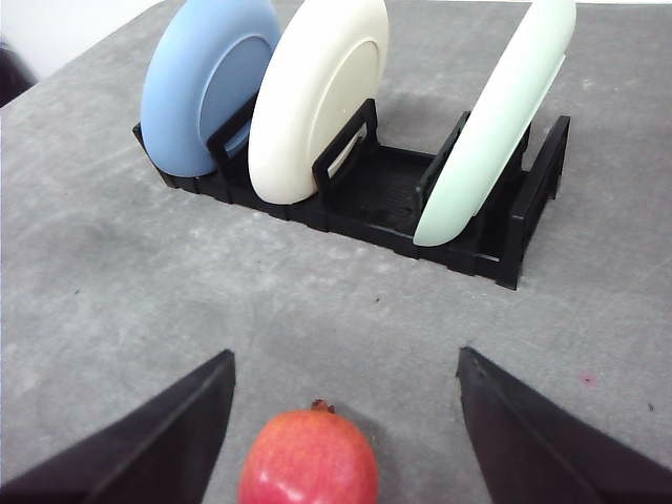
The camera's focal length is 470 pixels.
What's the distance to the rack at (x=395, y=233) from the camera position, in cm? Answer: The depth is 39.8 centimeters.
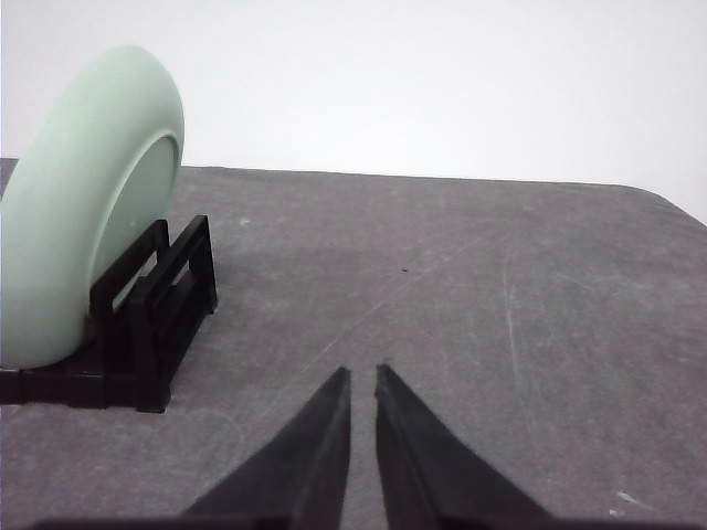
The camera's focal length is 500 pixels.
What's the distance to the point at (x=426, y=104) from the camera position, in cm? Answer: The depth is 67.3 centimeters.
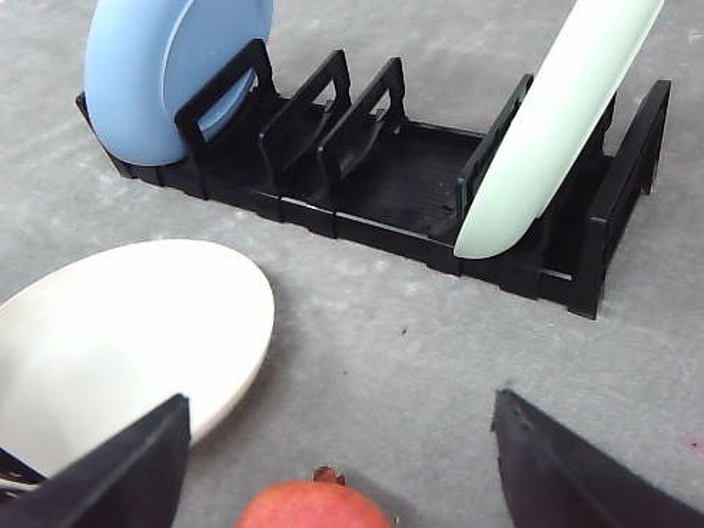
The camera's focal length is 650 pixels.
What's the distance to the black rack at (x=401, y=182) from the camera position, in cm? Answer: The depth is 46.1 centimeters.
